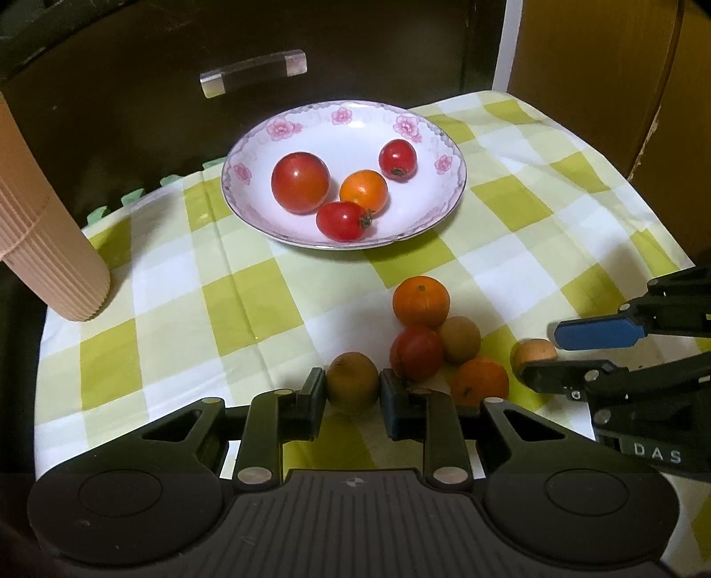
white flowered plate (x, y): (342, 114)
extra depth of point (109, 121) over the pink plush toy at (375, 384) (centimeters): Pink plush toy not found.
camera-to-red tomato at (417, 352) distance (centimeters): 17
